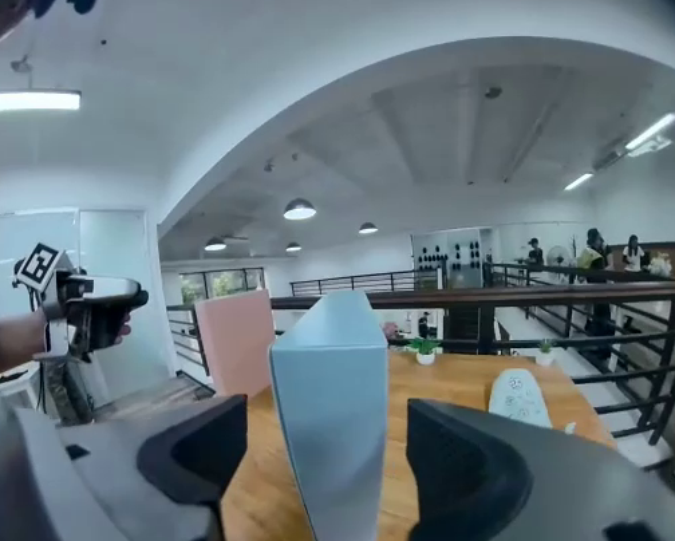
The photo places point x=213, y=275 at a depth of six hundred twelve centimetres.
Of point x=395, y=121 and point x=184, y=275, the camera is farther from point x=184, y=275.
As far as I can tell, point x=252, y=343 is fifty-six centimetres from the camera.
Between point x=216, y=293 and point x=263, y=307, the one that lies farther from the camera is point x=216, y=293.
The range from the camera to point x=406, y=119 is three hundred one centimetres.
